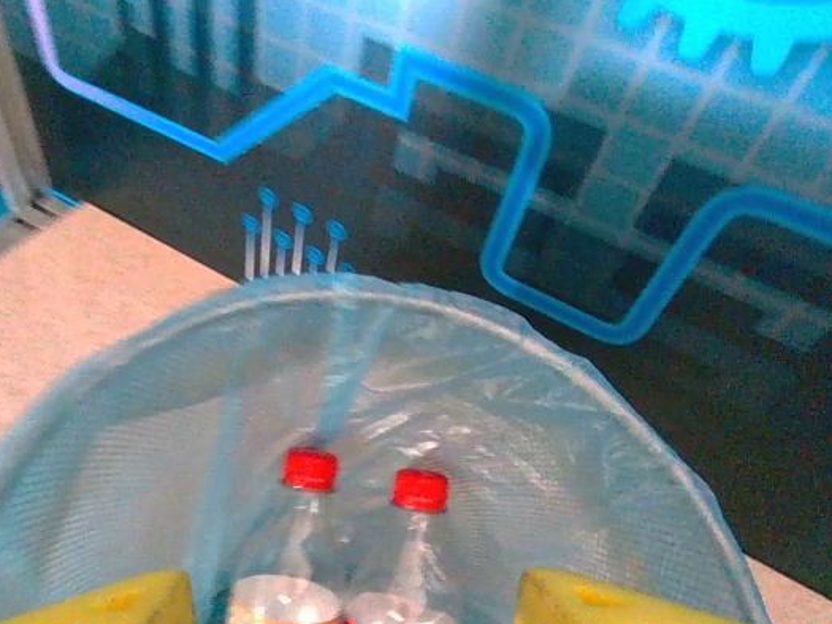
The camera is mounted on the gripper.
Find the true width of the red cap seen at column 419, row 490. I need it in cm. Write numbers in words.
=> three centimetres
